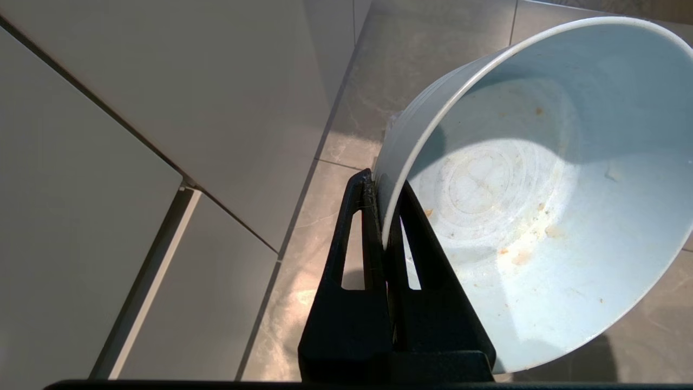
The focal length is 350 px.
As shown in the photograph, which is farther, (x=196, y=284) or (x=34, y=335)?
(x=196, y=284)

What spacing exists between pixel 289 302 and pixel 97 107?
55.1 centimetres

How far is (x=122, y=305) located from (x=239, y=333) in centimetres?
28.1

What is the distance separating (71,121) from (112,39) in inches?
2.13

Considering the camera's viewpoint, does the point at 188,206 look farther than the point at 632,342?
No

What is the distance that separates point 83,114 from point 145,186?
0.237 feet

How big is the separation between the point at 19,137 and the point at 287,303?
0.573 m

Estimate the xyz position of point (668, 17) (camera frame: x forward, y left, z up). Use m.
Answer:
(0.877, -0.805, 0.456)

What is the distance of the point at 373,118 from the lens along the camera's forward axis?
82.5cm

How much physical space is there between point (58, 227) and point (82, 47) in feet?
0.334

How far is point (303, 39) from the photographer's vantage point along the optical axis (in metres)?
0.480

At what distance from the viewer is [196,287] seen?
0.364m

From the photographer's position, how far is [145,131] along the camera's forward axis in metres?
0.247

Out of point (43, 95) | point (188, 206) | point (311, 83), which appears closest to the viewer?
point (43, 95)

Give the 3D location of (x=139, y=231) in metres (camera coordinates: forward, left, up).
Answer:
(0.264, 0.157, -0.024)

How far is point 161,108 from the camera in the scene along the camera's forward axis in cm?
25.6

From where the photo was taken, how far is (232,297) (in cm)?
46.1

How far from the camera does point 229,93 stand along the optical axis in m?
0.337

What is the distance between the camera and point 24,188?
7.00 inches

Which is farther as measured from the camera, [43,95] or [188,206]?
[188,206]

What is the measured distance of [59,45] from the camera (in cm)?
17.7

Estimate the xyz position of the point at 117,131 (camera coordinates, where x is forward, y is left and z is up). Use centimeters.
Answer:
(22.4, 14.8, 4.4)

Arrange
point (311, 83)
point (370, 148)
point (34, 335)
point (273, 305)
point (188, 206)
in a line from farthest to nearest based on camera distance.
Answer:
point (370, 148) > point (273, 305) > point (311, 83) > point (188, 206) > point (34, 335)
